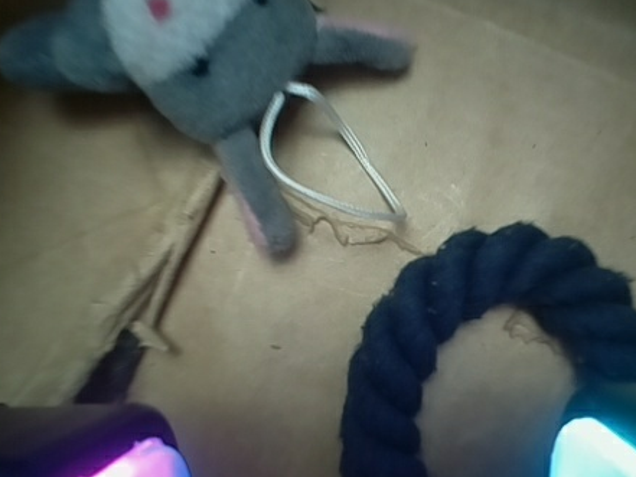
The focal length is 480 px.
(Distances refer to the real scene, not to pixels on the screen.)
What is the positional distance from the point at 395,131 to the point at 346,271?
37 mm

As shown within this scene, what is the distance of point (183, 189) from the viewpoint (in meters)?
0.121

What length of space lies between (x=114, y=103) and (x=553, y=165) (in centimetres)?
11.3

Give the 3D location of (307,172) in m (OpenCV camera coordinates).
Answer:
(-0.003, -0.016, 0.120)

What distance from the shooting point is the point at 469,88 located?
4.65 inches

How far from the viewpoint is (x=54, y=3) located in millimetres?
132

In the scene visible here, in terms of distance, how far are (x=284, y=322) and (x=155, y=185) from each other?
0.048m

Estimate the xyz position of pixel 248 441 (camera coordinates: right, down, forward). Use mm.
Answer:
(-17, 49, 114)

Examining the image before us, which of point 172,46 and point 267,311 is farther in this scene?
point 267,311

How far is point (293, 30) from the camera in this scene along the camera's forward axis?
0.327 feet

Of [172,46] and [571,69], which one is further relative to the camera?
[571,69]

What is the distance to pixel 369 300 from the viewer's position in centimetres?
11.5

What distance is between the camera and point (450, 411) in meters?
0.109

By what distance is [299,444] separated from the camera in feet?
0.370

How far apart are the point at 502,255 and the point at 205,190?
7.0cm

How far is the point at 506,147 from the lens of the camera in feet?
0.381

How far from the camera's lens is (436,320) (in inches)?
4.09

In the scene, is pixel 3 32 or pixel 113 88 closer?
pixel 113 88

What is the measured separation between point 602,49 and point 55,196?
0.145 m

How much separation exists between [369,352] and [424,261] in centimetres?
2.4

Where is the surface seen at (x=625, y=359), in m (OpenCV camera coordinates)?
(0.065, 0.025, 0.093)
